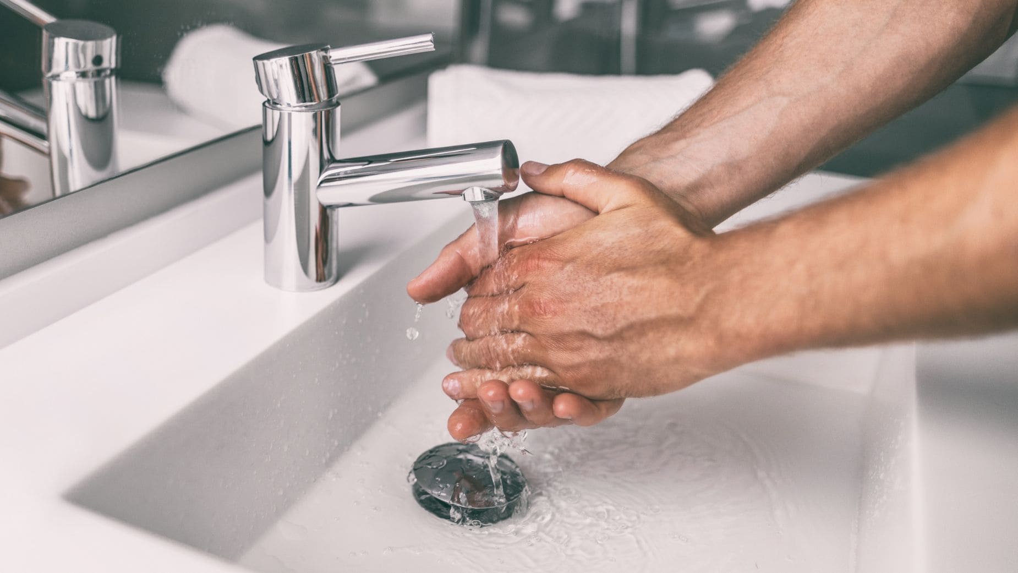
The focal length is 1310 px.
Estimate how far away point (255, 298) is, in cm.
77.8
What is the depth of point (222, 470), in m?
0.699
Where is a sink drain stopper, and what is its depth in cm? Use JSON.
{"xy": [466, 485], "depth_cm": 76.4}
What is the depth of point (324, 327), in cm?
77.4
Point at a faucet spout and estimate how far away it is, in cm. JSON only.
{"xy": [345, 179], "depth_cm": 75.0}
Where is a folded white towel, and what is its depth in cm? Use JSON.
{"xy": [554, 110], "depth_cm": 101.6}
